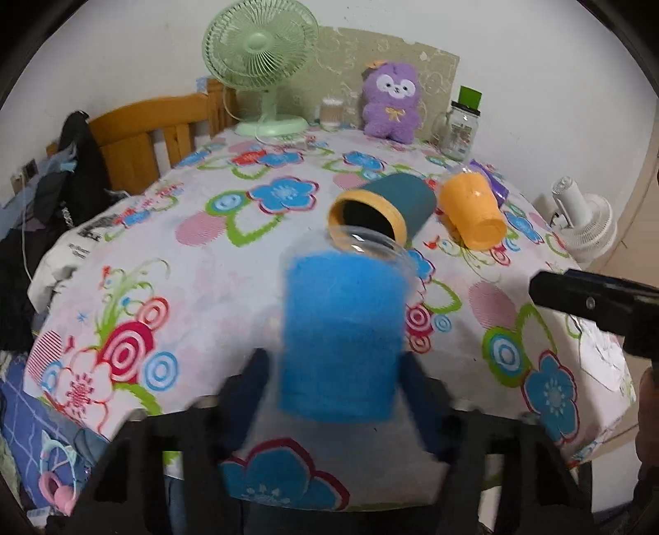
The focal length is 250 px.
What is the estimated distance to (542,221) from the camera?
1.191 ft

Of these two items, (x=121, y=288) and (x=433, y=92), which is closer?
(x=121, y=288)

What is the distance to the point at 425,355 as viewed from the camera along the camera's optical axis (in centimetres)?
15.9

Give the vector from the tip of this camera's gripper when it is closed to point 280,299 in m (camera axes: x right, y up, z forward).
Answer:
(-0.037, 0.026, 0.048)

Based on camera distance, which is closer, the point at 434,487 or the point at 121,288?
the point at 434,487

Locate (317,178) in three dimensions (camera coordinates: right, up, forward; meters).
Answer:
(-0.019, 0.144, 0.315)

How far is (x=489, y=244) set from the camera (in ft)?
0.78

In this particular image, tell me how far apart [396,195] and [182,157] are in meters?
0.72

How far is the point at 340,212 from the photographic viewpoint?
21.0 cm

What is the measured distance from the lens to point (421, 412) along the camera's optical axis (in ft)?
0.27

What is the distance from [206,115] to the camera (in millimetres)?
498

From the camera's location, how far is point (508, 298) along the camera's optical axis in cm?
20.3

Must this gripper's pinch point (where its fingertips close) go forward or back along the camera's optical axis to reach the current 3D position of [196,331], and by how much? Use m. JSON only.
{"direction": "forward", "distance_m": 0.022}

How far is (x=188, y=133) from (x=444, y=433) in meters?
0.81

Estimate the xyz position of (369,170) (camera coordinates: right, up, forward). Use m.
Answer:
(0.057, 0.177, 0.353)

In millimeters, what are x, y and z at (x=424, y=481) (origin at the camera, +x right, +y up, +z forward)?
(51, -108, 103)

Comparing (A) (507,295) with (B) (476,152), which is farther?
(B) (476,152)

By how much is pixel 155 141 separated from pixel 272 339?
2.685 feet

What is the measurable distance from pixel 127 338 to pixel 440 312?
0.24 m

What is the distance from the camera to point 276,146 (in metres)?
0.40

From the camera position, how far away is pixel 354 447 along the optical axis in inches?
4.58

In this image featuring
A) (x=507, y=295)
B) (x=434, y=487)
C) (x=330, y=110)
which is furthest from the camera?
(x=330, y=110)

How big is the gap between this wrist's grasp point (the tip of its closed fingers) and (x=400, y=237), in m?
0.10

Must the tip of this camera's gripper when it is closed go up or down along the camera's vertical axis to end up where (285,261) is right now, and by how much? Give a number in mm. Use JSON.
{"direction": "up", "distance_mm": 56}

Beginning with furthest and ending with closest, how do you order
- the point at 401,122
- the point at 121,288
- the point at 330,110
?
the point at 330,110
the point at 401,122
the point at 121,288

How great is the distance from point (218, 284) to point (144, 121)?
0.74 metres

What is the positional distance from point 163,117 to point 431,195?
2.439ft
